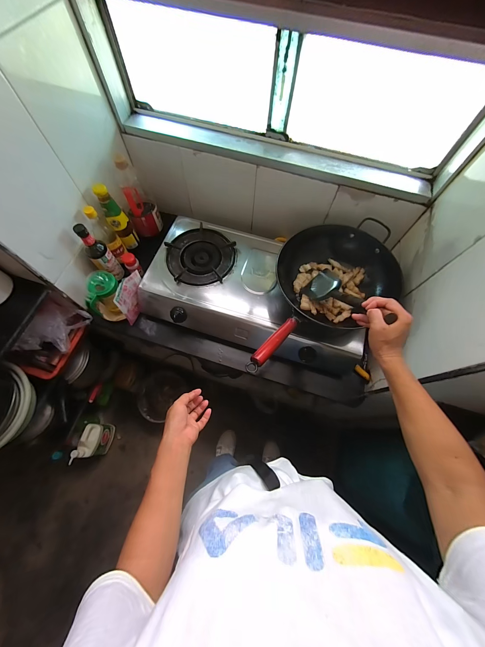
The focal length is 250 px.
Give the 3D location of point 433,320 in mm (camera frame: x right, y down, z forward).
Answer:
(423, -6, 546)

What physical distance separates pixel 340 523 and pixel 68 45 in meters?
1.00

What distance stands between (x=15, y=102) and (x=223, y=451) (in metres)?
1.32

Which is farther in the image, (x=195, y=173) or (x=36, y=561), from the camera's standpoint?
(x=36, y=561)

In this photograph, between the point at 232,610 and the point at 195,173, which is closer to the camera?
the point at 232,610

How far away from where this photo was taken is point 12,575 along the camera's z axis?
3.439 feet

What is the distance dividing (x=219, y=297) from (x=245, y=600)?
64.6 centimetres

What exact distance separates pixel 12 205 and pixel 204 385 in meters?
1.02

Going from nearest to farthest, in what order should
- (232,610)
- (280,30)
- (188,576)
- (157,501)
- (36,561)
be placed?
(232,610) < (188,576) < (157,501) < (280,30) < (36,561)

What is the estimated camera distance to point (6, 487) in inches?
43.36

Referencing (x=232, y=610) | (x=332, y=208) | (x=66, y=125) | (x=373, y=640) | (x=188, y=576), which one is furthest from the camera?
(x=332, y=208)

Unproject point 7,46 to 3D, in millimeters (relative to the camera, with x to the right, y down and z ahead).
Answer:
(-433, -510, 453)

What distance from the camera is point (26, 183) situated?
0.56 metres

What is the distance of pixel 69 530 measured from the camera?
1.14 m

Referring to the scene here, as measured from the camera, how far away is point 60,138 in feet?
1.94

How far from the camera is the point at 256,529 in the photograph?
25.8 centimetres

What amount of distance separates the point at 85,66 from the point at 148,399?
1146 mm

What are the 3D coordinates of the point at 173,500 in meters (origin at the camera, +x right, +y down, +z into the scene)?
(-0.109, 0.278, 0.386)

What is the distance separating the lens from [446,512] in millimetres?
311

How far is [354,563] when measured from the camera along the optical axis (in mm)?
218

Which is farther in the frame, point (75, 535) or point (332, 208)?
point (75, 535)

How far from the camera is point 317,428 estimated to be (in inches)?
45.34

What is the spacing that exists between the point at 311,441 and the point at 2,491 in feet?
4.62
